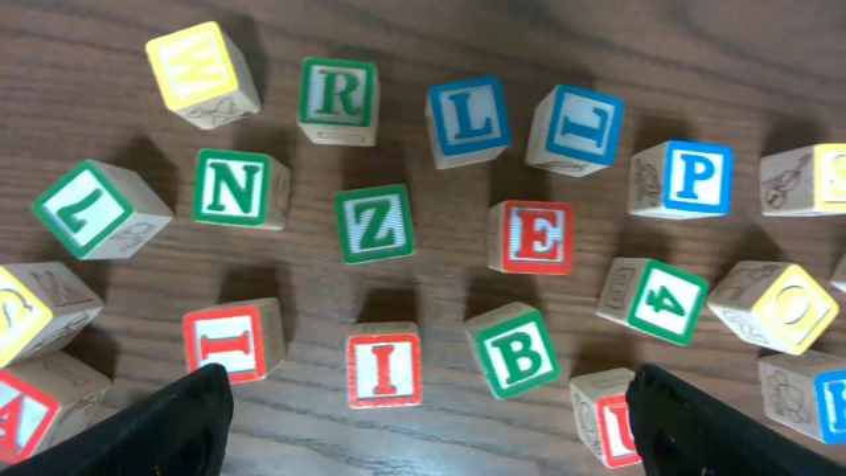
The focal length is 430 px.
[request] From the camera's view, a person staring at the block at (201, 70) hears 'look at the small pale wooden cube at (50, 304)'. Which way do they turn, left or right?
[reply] left
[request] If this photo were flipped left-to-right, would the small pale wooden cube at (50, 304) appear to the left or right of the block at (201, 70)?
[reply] right
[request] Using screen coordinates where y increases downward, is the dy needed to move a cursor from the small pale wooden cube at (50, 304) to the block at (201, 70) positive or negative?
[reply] negative
